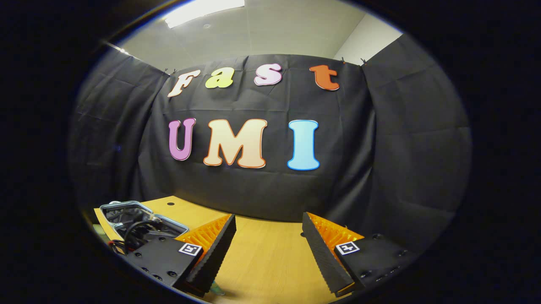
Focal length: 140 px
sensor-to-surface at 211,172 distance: 29.3 inches
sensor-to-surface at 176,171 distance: 30.2 inches
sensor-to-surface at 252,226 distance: 24.6 inches
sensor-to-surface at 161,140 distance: 31.1 inches
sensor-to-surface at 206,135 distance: 30.0 inches
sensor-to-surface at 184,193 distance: 30.3 inches
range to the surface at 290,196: 27.3 inches
